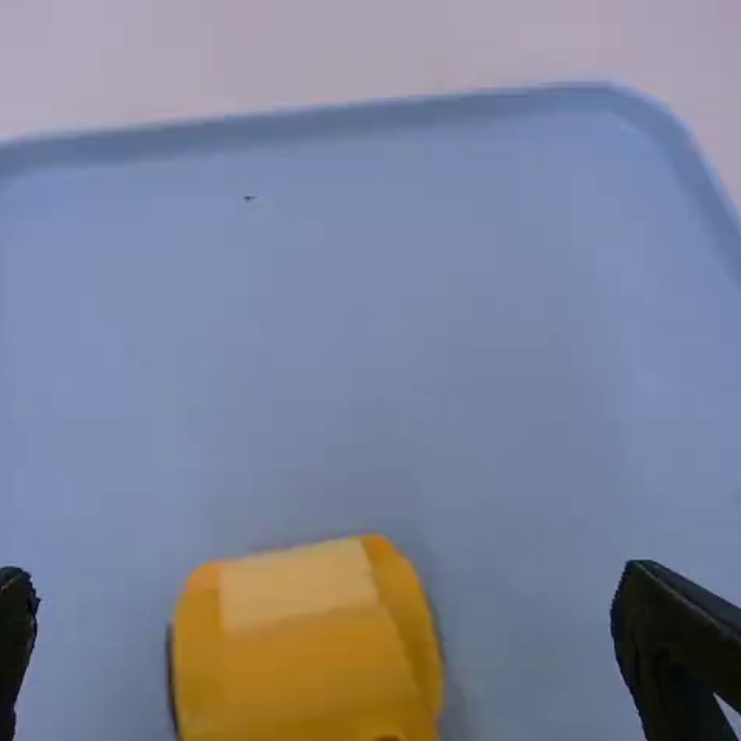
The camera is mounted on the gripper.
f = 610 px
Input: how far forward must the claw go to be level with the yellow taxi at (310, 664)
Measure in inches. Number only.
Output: 0.7
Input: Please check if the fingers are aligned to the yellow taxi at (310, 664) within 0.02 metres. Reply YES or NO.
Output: NO
